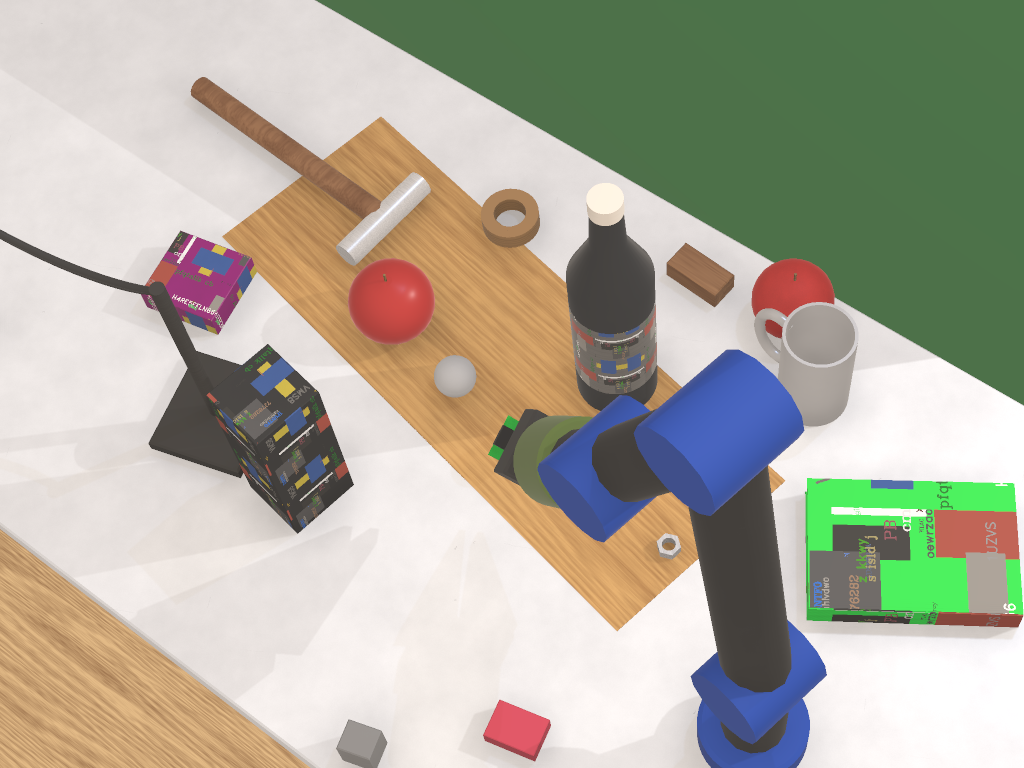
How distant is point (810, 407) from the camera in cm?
162.7

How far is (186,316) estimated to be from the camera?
175.4 cm

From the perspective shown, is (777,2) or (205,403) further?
(777,2)

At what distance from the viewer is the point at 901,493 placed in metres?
1.59

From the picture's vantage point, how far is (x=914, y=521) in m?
1.58

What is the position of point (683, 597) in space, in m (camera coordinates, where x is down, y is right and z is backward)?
(0.188, 0.151, -1.591)

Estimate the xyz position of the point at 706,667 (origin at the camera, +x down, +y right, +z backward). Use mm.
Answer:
(217, 149, -1380)

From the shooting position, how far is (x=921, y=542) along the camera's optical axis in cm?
156.6

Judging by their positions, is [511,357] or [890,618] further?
[511,357]

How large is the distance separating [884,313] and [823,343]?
0.65m

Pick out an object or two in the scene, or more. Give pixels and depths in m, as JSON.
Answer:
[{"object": "mug", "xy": [814, 344], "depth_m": 1.652}, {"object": "nut", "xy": [668, 539], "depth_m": 1.611}]

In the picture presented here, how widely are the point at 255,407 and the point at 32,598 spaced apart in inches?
45.23

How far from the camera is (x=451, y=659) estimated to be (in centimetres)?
158.1

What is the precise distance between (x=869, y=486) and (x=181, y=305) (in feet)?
2.21

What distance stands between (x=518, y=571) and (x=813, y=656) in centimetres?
33.2

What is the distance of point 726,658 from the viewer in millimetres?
1331

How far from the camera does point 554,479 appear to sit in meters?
1.25

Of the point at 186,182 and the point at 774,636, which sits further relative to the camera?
the point at 186,182
